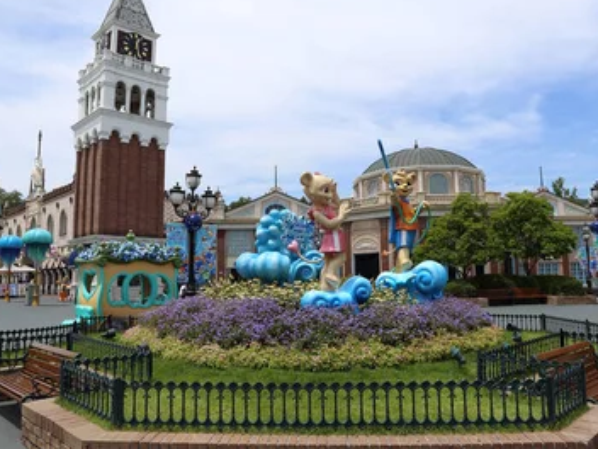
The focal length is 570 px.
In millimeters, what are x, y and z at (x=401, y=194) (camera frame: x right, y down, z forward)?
(2268, -655, 12501)

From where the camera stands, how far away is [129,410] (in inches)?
234

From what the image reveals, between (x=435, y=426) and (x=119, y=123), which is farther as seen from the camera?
(x=119, y=123)

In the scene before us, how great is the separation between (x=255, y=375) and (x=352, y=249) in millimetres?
40471

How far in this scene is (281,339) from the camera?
8.88 meters

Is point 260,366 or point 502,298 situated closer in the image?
point 260,366

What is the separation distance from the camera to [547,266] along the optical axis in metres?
49.5

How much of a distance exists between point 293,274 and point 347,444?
1018 centimetres

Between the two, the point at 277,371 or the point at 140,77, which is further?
the point at 140,77

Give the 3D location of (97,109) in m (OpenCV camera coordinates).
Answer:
(-16.57, -9.44, 47.02)

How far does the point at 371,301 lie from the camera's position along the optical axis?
1103 centimetres

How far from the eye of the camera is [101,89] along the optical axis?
157ft

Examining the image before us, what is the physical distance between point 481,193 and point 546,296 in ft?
57.4

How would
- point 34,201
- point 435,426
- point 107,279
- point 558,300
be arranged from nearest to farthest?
point 435,426, point 107,279, point 558,300, point 34,201

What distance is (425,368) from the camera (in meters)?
8.29

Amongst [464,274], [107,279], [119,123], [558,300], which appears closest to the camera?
[107,279]

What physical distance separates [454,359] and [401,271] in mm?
3753

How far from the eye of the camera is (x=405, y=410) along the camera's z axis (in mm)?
5955

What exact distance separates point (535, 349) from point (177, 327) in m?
6.25

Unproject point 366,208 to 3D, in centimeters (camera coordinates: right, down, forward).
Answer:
(565, -136, 4772)

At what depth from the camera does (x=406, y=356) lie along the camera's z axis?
855cm

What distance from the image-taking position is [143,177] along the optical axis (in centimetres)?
4924

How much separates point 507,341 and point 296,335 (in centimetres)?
423
